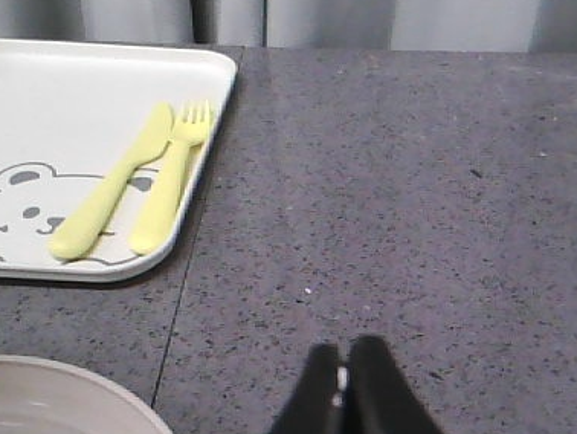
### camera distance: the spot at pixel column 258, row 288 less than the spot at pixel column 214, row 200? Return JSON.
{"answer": true}

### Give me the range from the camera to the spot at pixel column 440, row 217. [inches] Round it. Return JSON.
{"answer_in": 17}

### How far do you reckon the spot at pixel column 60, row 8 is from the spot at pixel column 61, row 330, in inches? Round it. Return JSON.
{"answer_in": 15}

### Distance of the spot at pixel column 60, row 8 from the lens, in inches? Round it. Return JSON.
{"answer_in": 26}

